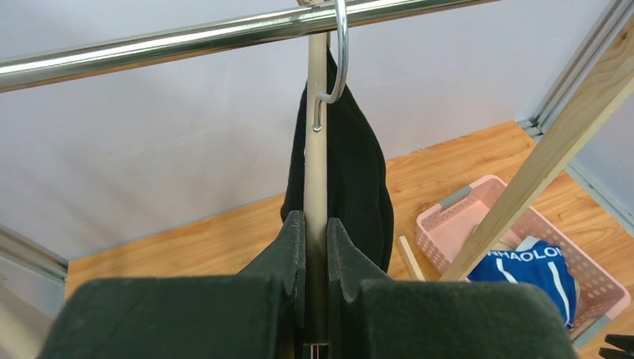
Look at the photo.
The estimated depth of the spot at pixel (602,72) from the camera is 19.4 centimeters.
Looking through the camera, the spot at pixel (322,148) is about 15.1 centimeters away.
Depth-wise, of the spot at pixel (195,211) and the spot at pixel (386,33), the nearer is the spot at pixel (386,33).
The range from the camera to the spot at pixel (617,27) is 64.6 centimeters.
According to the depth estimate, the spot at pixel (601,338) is 54.7 centimeters from the camera.
